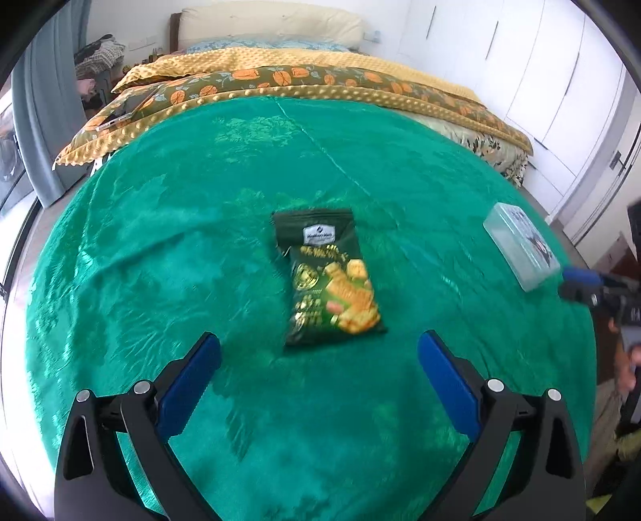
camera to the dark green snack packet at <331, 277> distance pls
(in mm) about 125 mm
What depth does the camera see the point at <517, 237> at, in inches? about 6.9 in
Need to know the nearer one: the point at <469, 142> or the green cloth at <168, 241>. the green cloth at <168, 241>
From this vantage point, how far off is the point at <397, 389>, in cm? about 10.9 cm
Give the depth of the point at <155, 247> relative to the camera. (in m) about 0.135 m
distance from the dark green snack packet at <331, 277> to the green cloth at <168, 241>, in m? about 0.110 m
